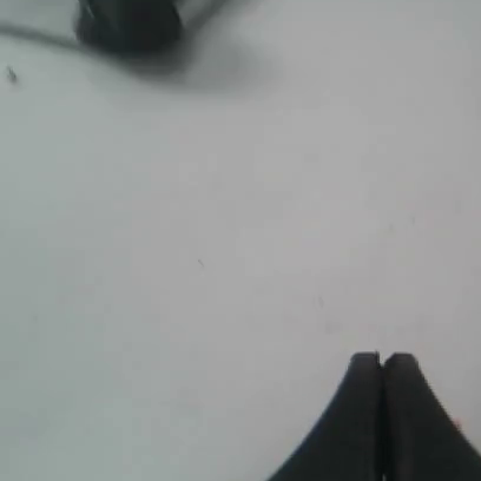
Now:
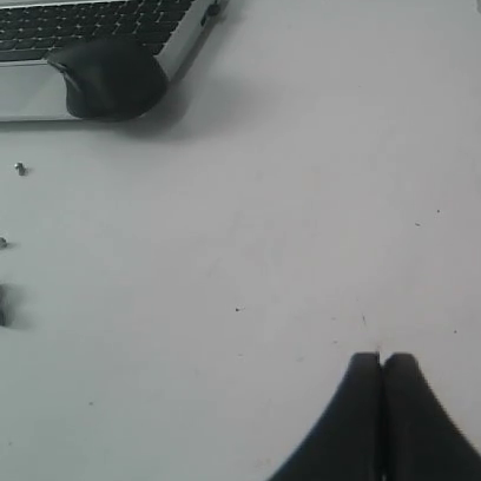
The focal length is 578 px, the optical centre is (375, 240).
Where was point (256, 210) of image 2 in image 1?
[241, 179]
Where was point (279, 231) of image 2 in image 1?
[259, 206]
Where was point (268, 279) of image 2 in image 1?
[238, 249]
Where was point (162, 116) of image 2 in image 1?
[166, 62]
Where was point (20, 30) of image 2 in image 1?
out of view
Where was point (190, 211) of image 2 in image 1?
[176, 164]
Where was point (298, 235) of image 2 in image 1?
[277, 214]
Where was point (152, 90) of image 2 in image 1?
[164, 34]
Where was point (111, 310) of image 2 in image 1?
[78, 241]
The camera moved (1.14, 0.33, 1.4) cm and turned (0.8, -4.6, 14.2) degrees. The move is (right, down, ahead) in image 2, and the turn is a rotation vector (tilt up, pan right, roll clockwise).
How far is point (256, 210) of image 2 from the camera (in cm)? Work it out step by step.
In image 1: (241, 179)
Lens distortion: small
Without the rotation = (241, 179) rotated by (-0.8, 4.6, -14.2) degrees = (279, 216)
Shift in x = 279 - 256 = 23 px
Pixels from centre = 279 - 375 = -96 px
Depth = (focal length * move right - pixels from centre * move ahead) / shift = (578 * 1.14 - (-96) * 1.4) / 23 = (658.92 - (-134.4)) / 23 = 793.32 / 23 = 34.5 cm
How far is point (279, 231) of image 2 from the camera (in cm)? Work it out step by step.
In image 1: (259, 206)
Lens distortion: small
Without the rotation = (259, 206) rotated by (-0.8, 4.6, -14.2) degrees = (302, 238)
Shift in x = 302 - 279 = 23 px
Pixels from centre = 302 - 375 = -73 px
Depth = (focal length * move right - pixels from centre * move ahead) / shift = (578 * 1.14 - (-73) * 1.4) / 23 = (658.92 - (-102.2)) / 23 = 761.12 / 23 = 33.1 cm
